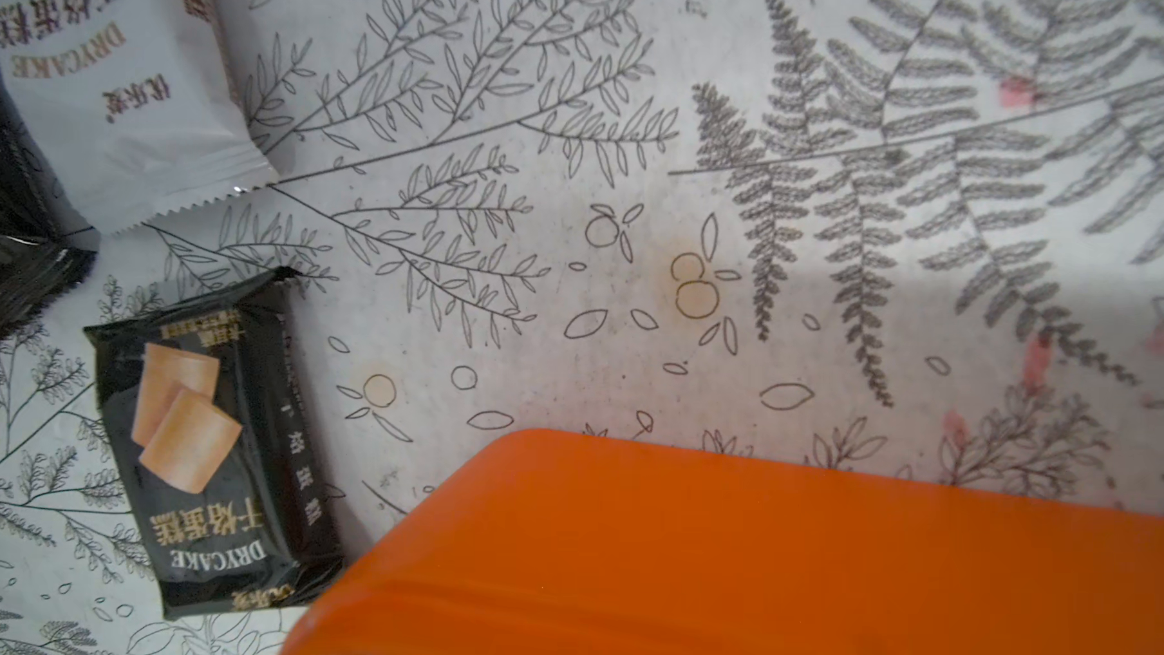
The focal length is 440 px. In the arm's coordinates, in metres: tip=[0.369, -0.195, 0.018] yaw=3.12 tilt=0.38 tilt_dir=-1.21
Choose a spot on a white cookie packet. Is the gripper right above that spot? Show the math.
White cookie packet: pixel (103, 25)
Where the gripper would land: (612, 564)
Offset right in the image ≈ -0.098 m
Offset up in the image ≈ 0.110 m
Image right, in the arm's axes = (cos(yaw), sin(yaw)) = (cos(3.12), sin(3.12)) = (-1.000, 0.022)
Image up, in the arm's axes = (-sin(yaw), cos(yaw)) = (-0.022, -1.000)
Move = offset right × image right + offset up × image up = -0.098 × (-1.000, 0.022) + 0.110 × (-0.022, -1.000) = (0.096, -0.112) m
Goal = tip + move = (0.369, -0.195) + (0.096, -0.112) = (0.465, -0.307) m
Distance to move = √(0.096² + (-0.112)²) = 0.148 m
Lined up (within 0.02 m)? 0.148 ≥ 0.02, so no
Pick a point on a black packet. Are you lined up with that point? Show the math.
Black packet: pixel (244, 545)
Where the gripper would land: (612, 564)
Offset right in the image ≈ -0.085 m
Offset up in the image ≈ 0.005 m
Image right, in the arm's axes = (cos(yaw), sin(yaw)) = (cos(3.12), sin(3.12)) = (-1.000, 0.022)
Image up, in the arm's axes = (-sin(yaw), cos(yaw)) = (-0.022, -1.000)
Move = offset right × image right + offset up × image up = -0.085 × (-1.000, 0.022) + 0.005 × (-0.022, -1.000) = (0.085, -0.007) m
Goal = tip + move = (0.369, -0.195) + (0.085, -0.007) = (0.454, -0.202) m
Distance to move = √(0.085² + (-0.007)²) = 0.085 m
Lined up (within 0.02 m)? 0.085 ≥ 0.02, so no
